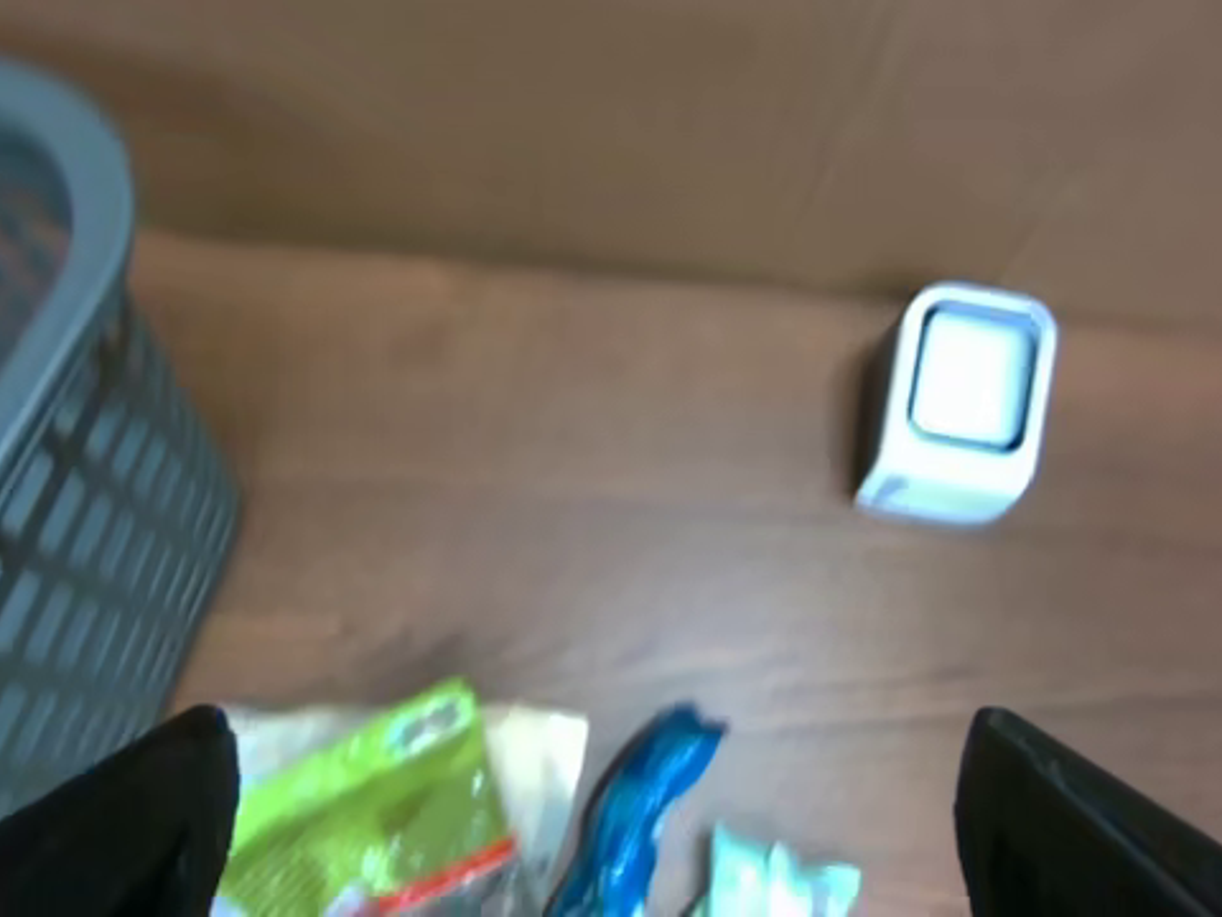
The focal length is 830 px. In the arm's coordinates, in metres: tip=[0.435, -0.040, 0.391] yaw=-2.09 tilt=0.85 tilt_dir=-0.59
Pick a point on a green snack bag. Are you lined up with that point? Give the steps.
Green snack bag: at (370, 829)
Spot straight below the gripper: (525, 792)
Error right in the picture ≈ -0.072 m
Error up in the picture ≈ -0.017 m
Picture right, in the arm's axes = (cos(yaw), sin(yaw)) = (cos(-2.09), sin(-2.09)) = (-0.496, -0.868)
Picture up, in the arm's axes = (-sin(yaw), cos(yaw)) = (0.868, -0.496)
Move = error right * picture right + error up * picture up = -0.072 * (-0.496, -0.868) + (-0.017) * (0.868, -0.496) = (0.021, 0.071) m
New position = tip + move = (0.435, -0.040) + (0.021, 0.071) = (0.456, 0.031) m
Length of the move = sqrt(0.021^2 + 0.071^2) = 0.074 m
Lined up (within 0.02 m)? 0.074 >= 0.02, so no
